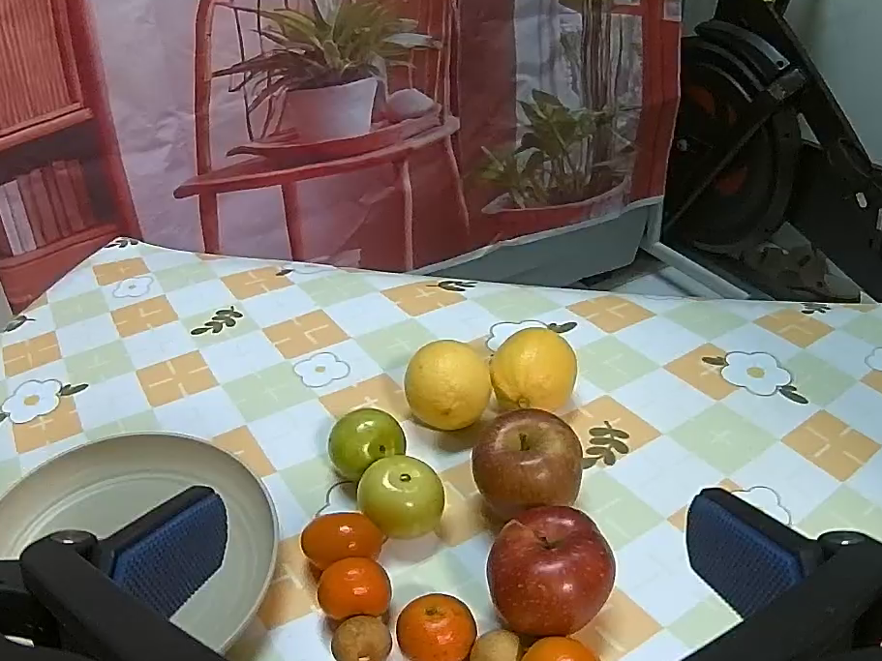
grip width for the red apple located at column 551, row 557 (m) = 0.059
further back: the exercise bike located at column 745, row 173 or the small orange located at column 357, row 588 = exercise bike
true distance the exercise bike located at column 745, row 173 to the red apple located at column 551, row 557 (m) = 1.280
nearest to cam (the red apple located at column 551, row 557|the beige plate located at column 105, row 483) = red apple
